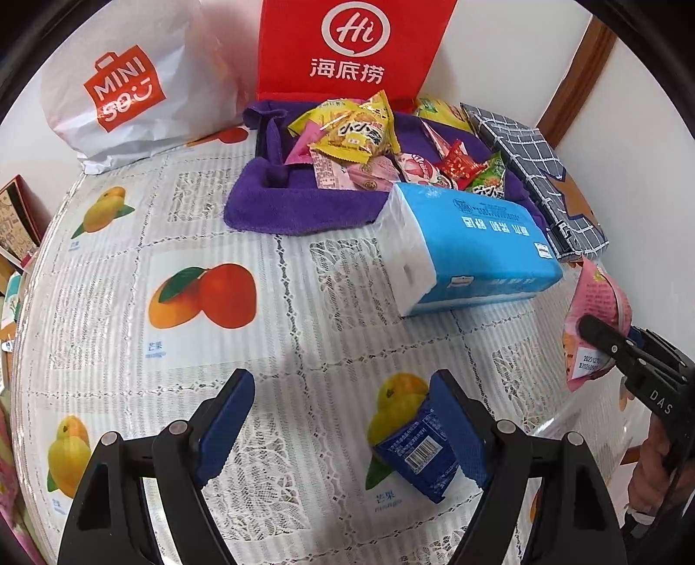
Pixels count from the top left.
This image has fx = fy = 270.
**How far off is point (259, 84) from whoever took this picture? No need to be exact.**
24cm

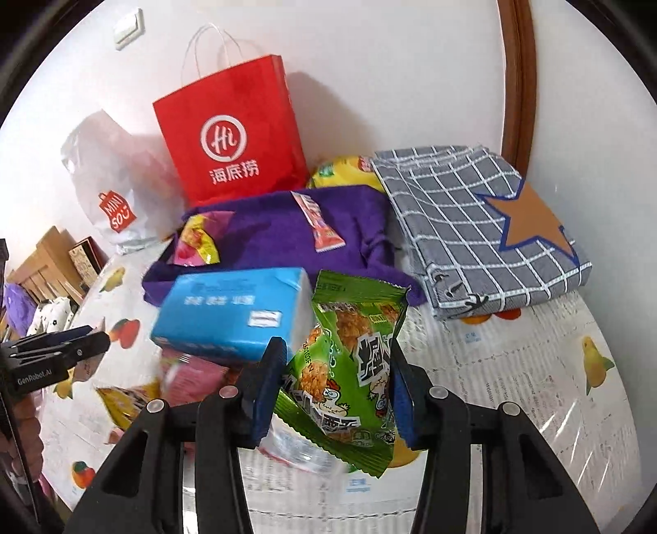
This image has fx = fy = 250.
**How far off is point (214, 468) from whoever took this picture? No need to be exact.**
4cm

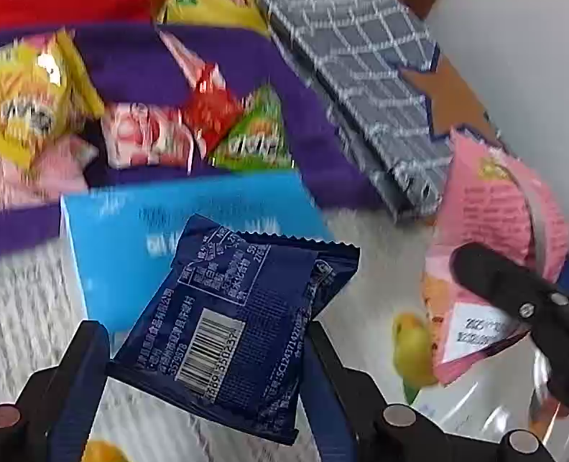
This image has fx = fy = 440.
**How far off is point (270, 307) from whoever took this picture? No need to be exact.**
11cm

